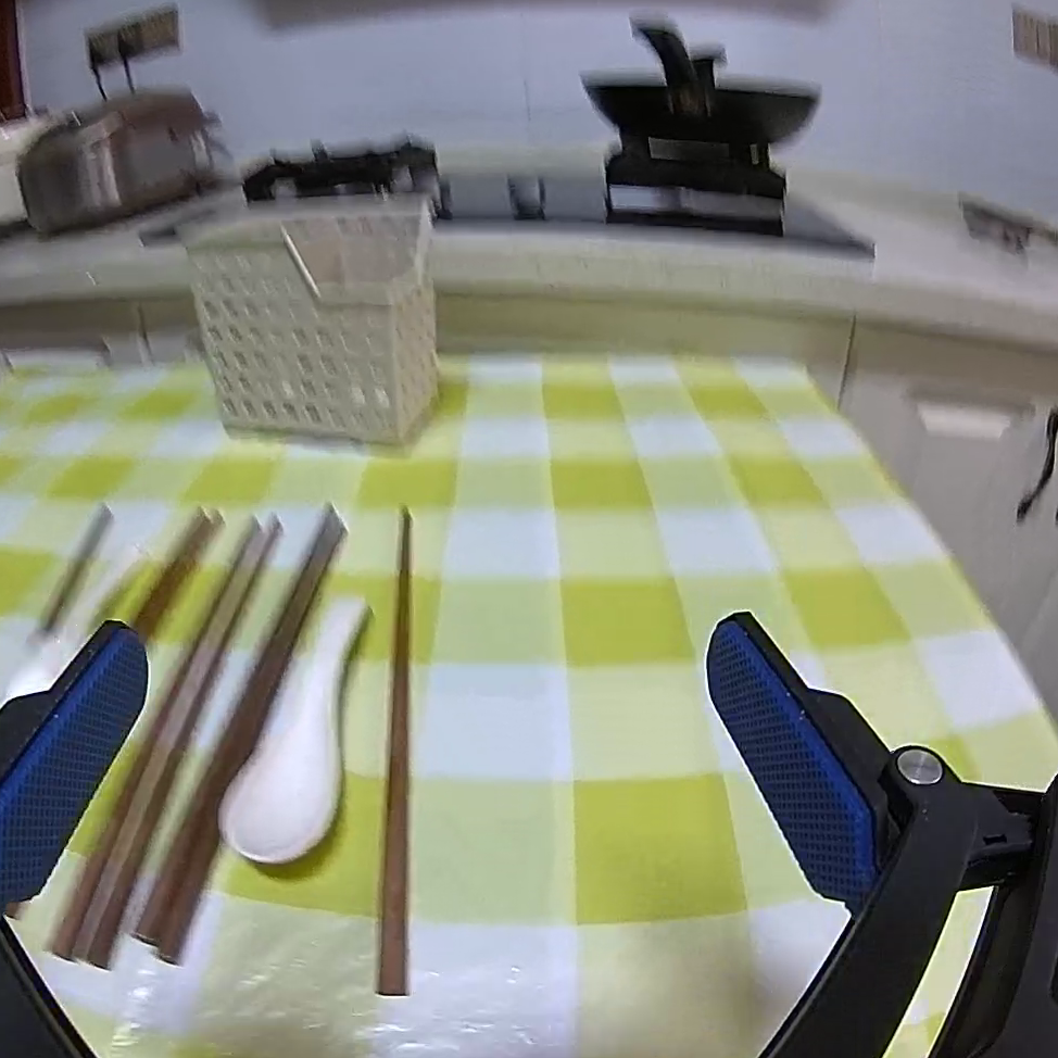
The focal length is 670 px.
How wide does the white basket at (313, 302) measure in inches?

About 6.3 in.

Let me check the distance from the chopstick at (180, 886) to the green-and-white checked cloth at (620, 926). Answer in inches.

About 5.6 in.

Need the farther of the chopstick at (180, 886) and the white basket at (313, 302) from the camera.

The white basket.

